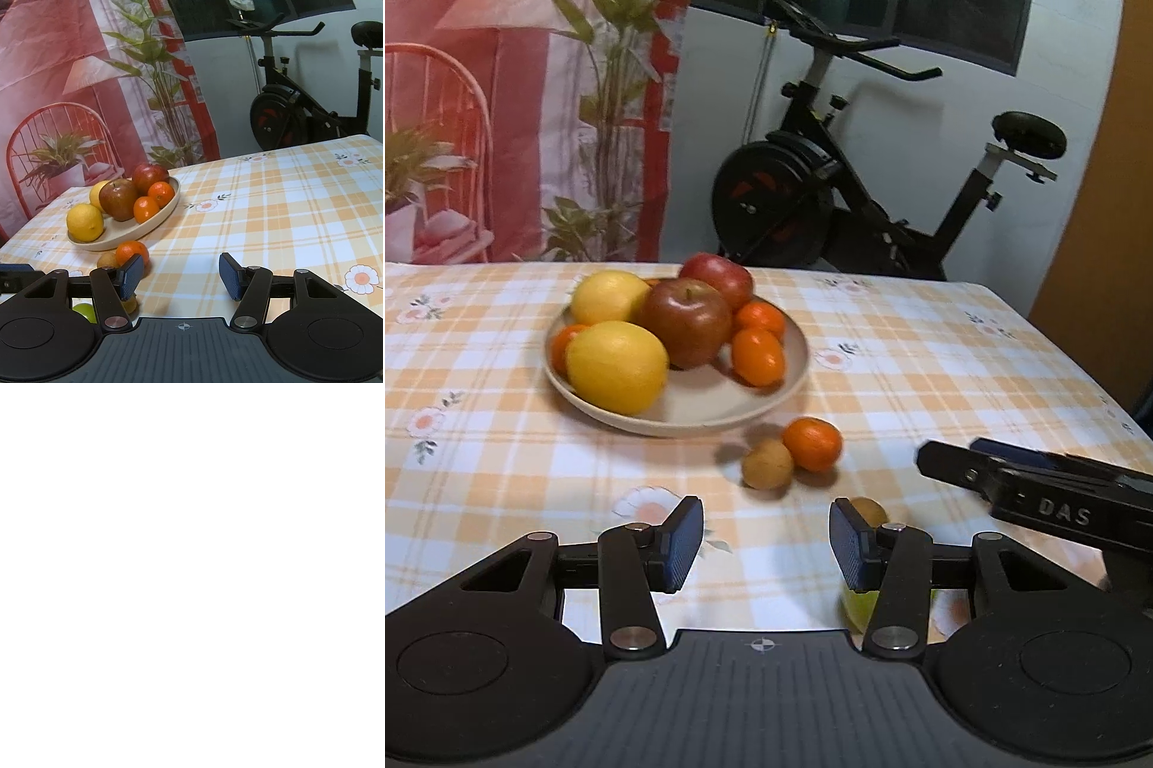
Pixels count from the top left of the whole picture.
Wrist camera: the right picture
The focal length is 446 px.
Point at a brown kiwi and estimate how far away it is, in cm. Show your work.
Location: (767, 465)
Edges: (740, 465), (794, 465)
Size in the image = 794 - 740 = 54 px
Real size ~ 2.9 cm
Distance = focal length * real size / size in the image = 446 * 2.9 / 54 = 24.0 cm
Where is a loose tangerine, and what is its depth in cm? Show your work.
Location: (813, 442)
Edges: (781, 434), (840, 455)
Size in the image = sqrt((840 - 781)**2 + (455 - 434)**2) = 63 px
Real size ~ 3.6 cm
Distance = focal length * real size / size in the image = 446 * 3.6 / 63 = 25.5 cm
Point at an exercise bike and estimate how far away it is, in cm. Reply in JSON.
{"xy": [832, 196], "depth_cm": 124.4}
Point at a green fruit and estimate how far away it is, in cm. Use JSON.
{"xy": [856, 605], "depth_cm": 18.0}
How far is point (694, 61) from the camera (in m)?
1.134
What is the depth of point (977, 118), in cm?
105.4
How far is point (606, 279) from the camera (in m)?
0.305
